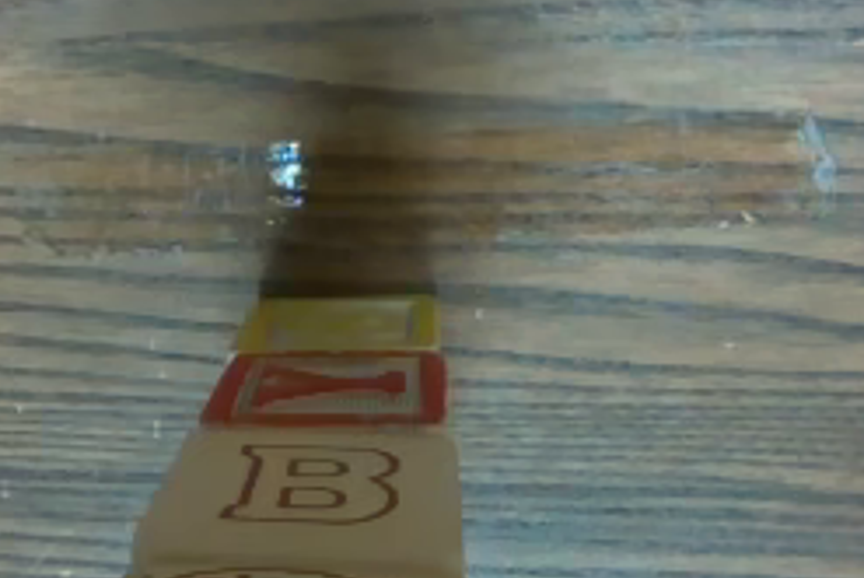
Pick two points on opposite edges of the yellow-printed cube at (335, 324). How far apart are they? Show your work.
Actual size ~ 3.0 cm
Opposite edges: (242, 327), (434, 321)
Size in the image = sqrt((434 - 242)**2 + (327 - 321)**2) = 192 px
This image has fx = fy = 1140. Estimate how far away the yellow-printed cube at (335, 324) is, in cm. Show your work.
Distance = focal length * actual size / size in the image = 1140 * 3.0 / 192 = 17.8 cm
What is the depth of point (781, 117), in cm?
17.5
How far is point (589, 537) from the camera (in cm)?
19.7
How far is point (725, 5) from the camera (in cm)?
17.1
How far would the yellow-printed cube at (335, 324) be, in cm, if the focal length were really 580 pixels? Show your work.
Distance = focal length * actual size / size in the image = 580 * 3.0 / 192 = 9.1 cm
